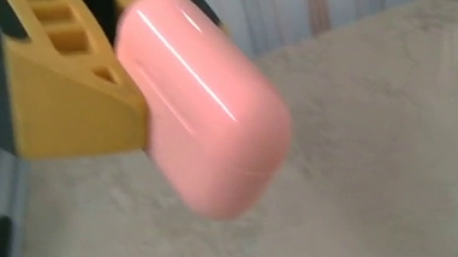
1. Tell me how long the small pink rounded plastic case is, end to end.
5.9 cm
